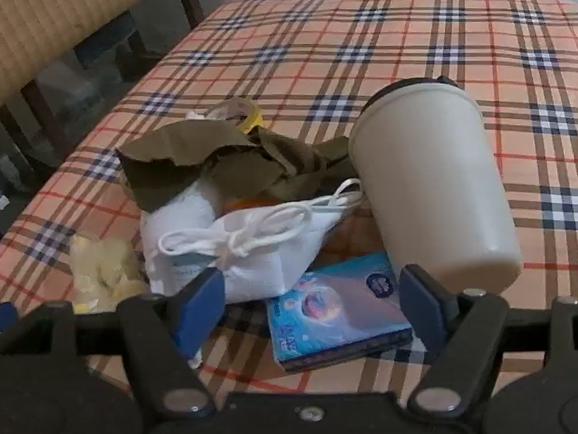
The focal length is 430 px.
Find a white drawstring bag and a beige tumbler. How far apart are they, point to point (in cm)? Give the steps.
White drawstring bag: pixel (262, 249), depth ≈ 21.3 cm
Beige tumbler: pixel (417, 144), depth ≈ 22.6 cm
Difference in the image plane ≈ 9.7 cm
Depth difference = 22.6 - 21.3 = 1.3 cm
Distance = sqrt(difference in the image plane^2 + depth difference^2) = sqrt(9.7^2 + 1.3^2) = 9.8 cm
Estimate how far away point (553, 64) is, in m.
0.380
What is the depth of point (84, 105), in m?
1.426
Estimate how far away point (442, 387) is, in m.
0.058
